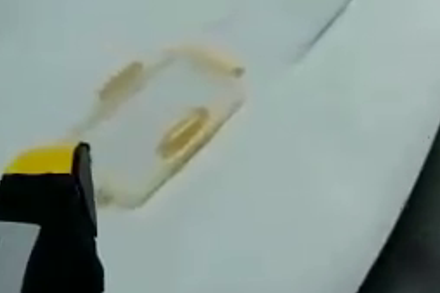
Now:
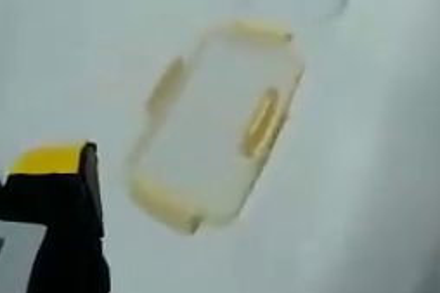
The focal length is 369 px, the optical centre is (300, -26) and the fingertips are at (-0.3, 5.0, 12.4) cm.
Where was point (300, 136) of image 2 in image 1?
[220, 156]
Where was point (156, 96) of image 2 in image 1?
[108, 88]
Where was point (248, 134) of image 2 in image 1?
[168, 138]
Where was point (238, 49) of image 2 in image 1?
[196, 72]
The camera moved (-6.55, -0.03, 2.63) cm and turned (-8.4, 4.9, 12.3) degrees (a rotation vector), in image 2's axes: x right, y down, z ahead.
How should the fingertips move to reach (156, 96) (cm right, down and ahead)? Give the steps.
Match in image 1: (108, 88)
Lens distortion: too large to triangulate
Estimated depth ≈ 30.7 cm
Right of the camera ≈ -13.2 cm
Down from the camera ≈ 11.2 cm
From the fingertips = (right, down, depth) − fingertips = (-13.2, 11.2, 30.7) − (-0.3, 5.0, 12.4) = (-12.9, 6.2, 18.3) cm
Between the fingers? no
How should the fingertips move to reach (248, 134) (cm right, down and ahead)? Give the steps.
Match in image 1: (168, 138)
Lens distortion: too large to triangulate
Estimated depth ≈ 25.6 cm
Right of the camera ≈ -3.9 cm
Down from the camera ≈ 12.0 cm
From the fingertips = (right, down, depth) − fingertips = (-3.9, 12.0, 25.6) − (-0.3, 5.0, 12.4) = (-3.6, 7.0, 13.2) cm
Between the fingers? no
